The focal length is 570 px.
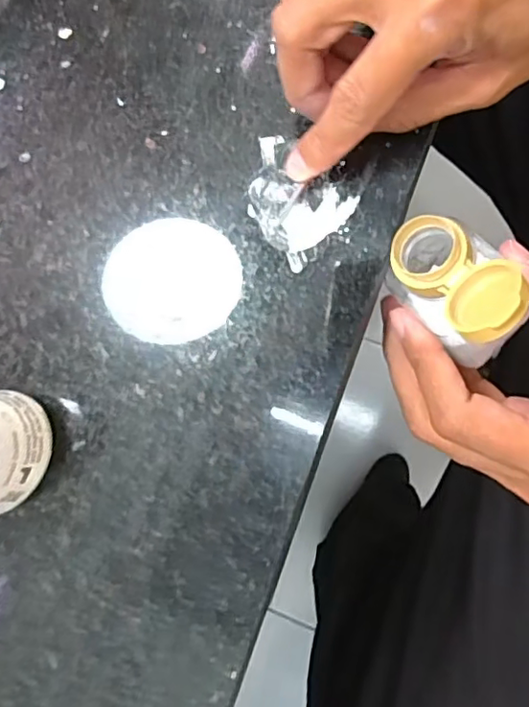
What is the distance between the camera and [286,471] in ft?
0.725

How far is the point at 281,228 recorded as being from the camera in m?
0.222

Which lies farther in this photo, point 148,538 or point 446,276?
point 148,538

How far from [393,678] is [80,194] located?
1.331 ft

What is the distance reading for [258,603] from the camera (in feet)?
0.728

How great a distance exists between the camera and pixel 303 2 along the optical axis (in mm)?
165

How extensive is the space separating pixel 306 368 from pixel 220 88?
120 millimetres

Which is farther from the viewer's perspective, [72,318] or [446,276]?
[72,318]

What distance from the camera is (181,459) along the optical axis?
0.226 meters

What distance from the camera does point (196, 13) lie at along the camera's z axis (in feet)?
0.748

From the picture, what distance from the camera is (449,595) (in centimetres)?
47.9

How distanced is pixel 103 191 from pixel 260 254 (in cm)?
6.9

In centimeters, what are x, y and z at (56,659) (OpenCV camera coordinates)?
(-6.1, 8.5, 23.1)

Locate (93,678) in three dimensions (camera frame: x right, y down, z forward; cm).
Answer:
(-4.9, 9.0, 22.9)

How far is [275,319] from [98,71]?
0.433 feet

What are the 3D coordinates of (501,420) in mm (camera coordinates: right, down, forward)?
(84, 19, 206)

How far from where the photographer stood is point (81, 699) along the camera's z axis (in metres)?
0.229

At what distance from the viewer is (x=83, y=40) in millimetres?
236

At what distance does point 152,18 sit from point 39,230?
0.102 metres

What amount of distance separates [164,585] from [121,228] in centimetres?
12.2
